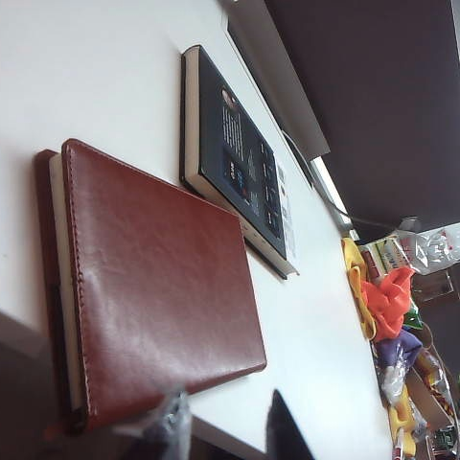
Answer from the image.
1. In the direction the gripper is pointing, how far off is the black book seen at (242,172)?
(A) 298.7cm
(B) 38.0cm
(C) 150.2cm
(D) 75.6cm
B
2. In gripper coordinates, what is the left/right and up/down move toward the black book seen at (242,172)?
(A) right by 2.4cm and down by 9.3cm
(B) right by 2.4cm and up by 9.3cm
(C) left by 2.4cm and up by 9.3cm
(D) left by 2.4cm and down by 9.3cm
D
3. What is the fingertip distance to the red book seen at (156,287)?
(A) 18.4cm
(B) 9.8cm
A
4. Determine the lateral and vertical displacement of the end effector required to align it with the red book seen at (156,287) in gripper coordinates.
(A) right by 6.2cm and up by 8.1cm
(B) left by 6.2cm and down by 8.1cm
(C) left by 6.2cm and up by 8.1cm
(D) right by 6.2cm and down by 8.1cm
B
